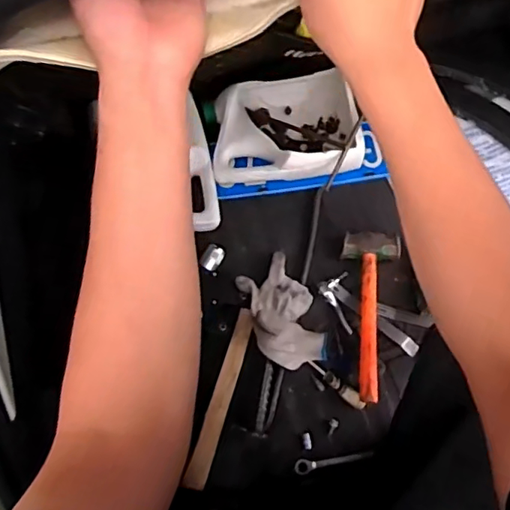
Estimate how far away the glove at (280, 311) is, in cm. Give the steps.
Edge pixels: (273, 253), (312, 361)
Actual size ≈ 20.6 cm
Size in the image = √((312 − 273)² + (361 − 253)²) = 115 px
Focal length ≈ 540 px
Distance from the camera = focal length × actual size ÷ size in the image = 540 × 20.6 ÷ 115 = 96.7 cm
